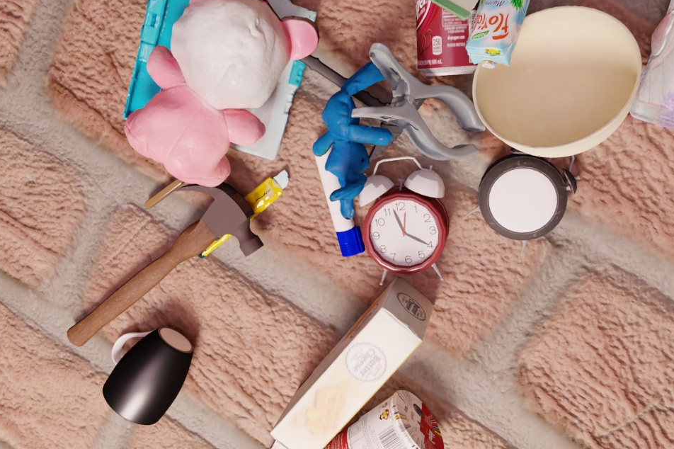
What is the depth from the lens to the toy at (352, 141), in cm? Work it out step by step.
Opposite edges: (372, 63), (347, 218)
Physical span across the line of sight ≈ 16.1 cm
Apparent span = √((372 - 347)² + (218 - 63)²) = 157 px
Focal length ≈ 650 px
Distance from the camera = focal length · physical span / apparent span = 650 · 16.1 / 157 = 66.7 cm
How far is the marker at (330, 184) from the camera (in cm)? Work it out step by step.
Opposite edges: (324, 154), (354, 255)
Physical span across the line of sight ≈ 12.0 cm
Apparent span = √((354 - 324)² + (255 - 154)²) = 105 px
Distance from the camera = focal length · physical span / apparent span = 650 · 12.0 / 105 = 74.3 cm
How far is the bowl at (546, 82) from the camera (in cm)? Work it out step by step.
Opposite edges: (473, 78), (641, 77)
Physical span across the line of sight ≈ 16.3 cm
Apparent span = √((641 - 473)² + (78 - 77)²) = 168 px
Distance from the camera = focal length · physical span / apparent span = 650 · 16.3 / 168 = 63.1 cm
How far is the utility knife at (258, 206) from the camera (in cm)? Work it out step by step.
Opposite edges: (199, 254), (288, 180)
Physical span across the line of sight ≈ 13.9 cm
Apparent span = √((288 - 199)² + (254 - 180)²) = 116 px
Distance from the camera = focal length · physical span / apparent span = 650 · 13.9 / 116 = 77.9 cm
